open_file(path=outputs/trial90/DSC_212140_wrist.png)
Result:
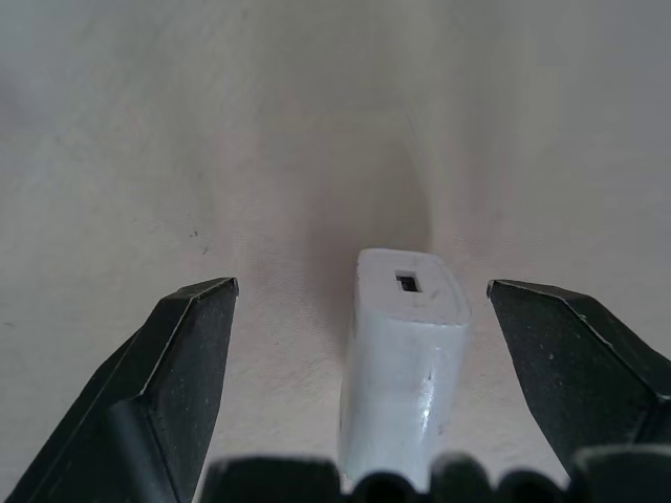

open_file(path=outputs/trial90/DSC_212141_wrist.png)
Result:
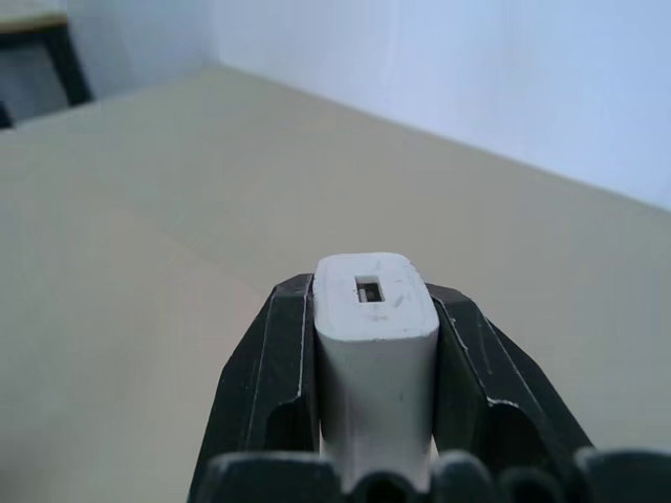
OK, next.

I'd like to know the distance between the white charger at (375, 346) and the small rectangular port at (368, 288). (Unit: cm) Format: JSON {"value_cm": 1.6}
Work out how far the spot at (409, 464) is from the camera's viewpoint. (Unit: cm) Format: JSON {"value_cm": 7.9}
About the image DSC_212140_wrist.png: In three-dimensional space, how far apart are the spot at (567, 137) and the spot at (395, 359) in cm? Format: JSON {"value_cm": 7.1}
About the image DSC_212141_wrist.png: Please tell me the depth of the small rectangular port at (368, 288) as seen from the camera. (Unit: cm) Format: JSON {"value_cm": 8.2}
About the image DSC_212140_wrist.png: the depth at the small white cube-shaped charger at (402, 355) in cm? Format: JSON {"value_cm": 8.1}
